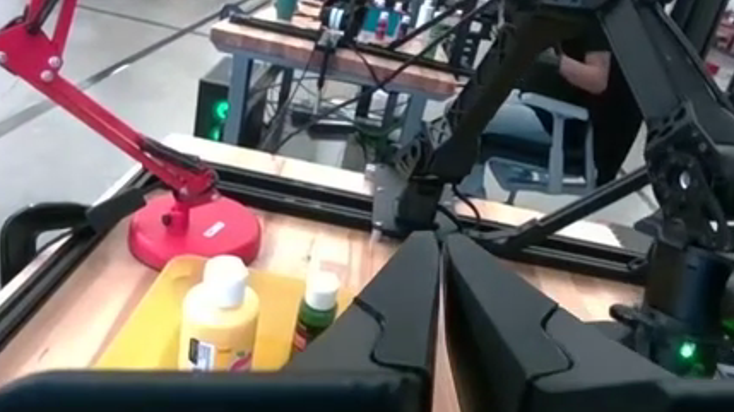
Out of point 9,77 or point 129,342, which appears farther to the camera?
point 9,77

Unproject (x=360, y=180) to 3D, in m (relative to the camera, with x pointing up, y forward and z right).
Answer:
(0.043, 0.903, -0.010)

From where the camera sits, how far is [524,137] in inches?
85.95

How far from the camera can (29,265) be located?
0.570m

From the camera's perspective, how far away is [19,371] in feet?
1.518

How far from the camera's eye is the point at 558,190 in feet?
6.930

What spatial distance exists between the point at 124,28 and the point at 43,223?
4276 mm

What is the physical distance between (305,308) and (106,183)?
2110mm

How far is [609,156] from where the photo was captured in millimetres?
2101

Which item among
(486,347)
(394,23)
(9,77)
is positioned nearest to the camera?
(486,347)

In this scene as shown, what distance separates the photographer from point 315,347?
0.065 m

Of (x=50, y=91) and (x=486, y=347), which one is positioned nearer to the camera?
(x=486, y=347)

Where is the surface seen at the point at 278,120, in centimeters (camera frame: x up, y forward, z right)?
(41.5, 267.9, -42.6)

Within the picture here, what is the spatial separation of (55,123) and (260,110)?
3.565ft

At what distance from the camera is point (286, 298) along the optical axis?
1.762 feet

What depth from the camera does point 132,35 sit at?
4.233m

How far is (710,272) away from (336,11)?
1.334m

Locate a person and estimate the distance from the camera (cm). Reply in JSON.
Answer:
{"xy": [625, 117], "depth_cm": 200.8}
